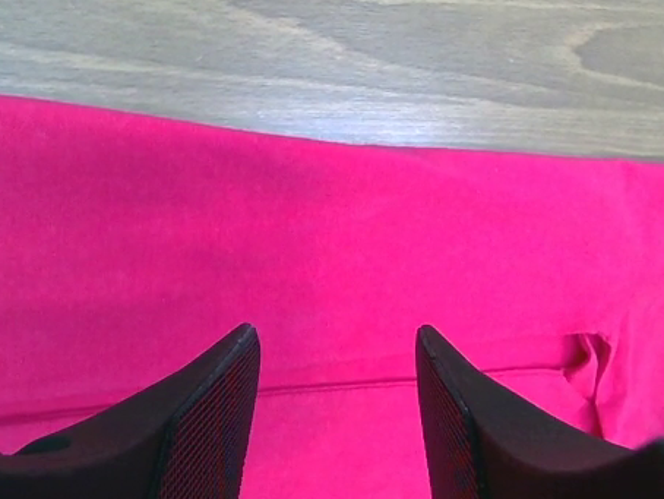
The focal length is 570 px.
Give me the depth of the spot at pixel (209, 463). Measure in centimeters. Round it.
10
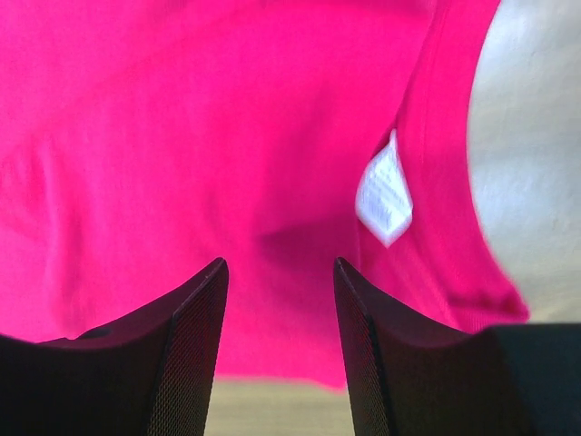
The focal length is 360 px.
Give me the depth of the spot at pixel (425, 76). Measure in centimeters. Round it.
14
